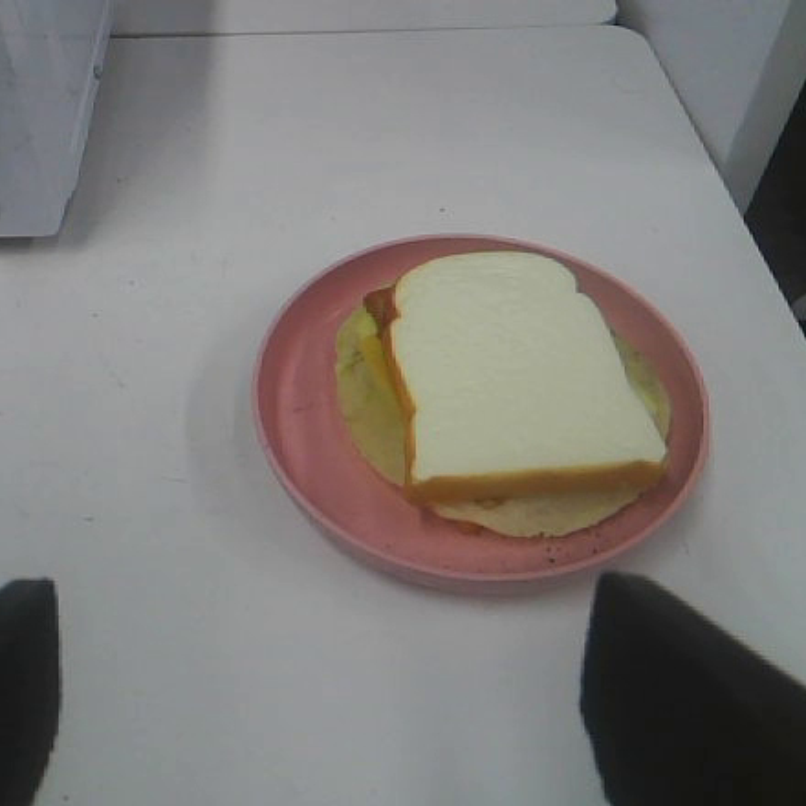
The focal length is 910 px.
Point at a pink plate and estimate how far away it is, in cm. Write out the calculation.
Location: (315, 462)
Edges: (255, 414), (707, 414)
Apparent size = 707 - 255 = 452 px
True size ≈ 20.7 cm
Distance = focal length * true size / apparent size = 910 * 20.7 / 452 = 41.7 cm
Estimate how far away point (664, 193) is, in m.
0.57
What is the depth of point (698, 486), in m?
0.43
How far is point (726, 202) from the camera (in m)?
0.56
